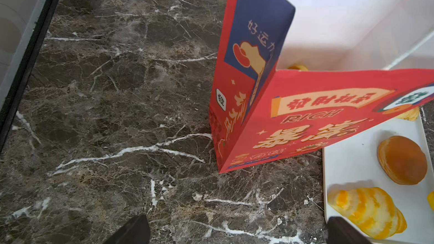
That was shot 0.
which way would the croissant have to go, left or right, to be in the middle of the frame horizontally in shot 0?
left

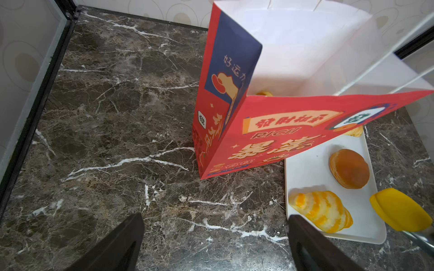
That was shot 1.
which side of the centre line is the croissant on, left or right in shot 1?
right

